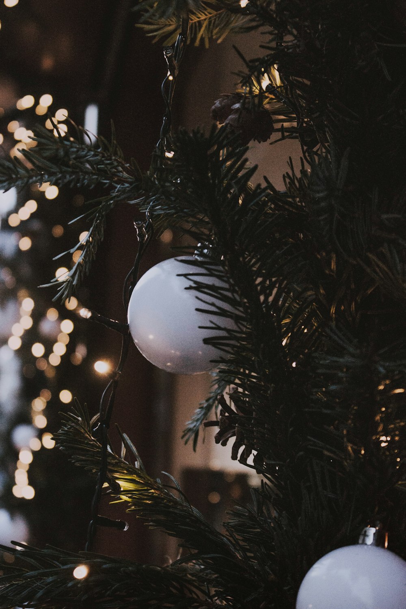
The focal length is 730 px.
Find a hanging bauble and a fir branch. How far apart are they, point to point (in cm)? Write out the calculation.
Hanging bauble: pixel (175, 318), depth ≈ 47.7 cm
Fir branch: pixel (157, 504), depth ≈ 50.7 cm
Gap across the image ≈ 13.0 cm
Depth gap = 50.7 - 47.7 = 3.0 cm
Distance = √(gap across the image² + depth gap²) = √(13.0² + 3.0²) = 13.3 cm
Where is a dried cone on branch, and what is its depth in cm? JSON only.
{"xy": [242, 118], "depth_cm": 50.8}
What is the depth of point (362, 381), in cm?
39.6
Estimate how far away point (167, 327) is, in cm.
47.9
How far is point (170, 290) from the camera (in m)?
0.479
